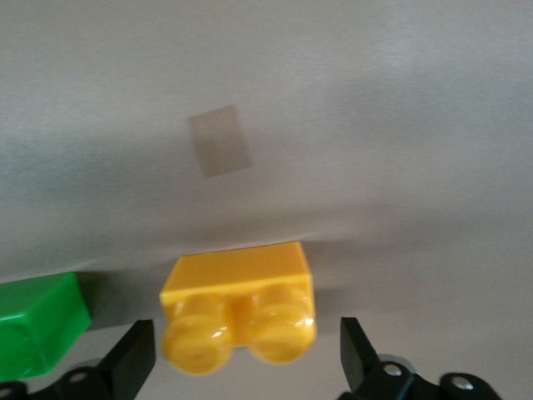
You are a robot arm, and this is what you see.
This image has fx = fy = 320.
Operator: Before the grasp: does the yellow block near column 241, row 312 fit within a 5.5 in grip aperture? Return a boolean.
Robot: True
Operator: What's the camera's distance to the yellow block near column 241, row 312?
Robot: 13.2 cm
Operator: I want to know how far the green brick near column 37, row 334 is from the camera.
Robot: 13.3 cm
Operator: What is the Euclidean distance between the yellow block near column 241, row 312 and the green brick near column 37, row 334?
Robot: 8.5 cm
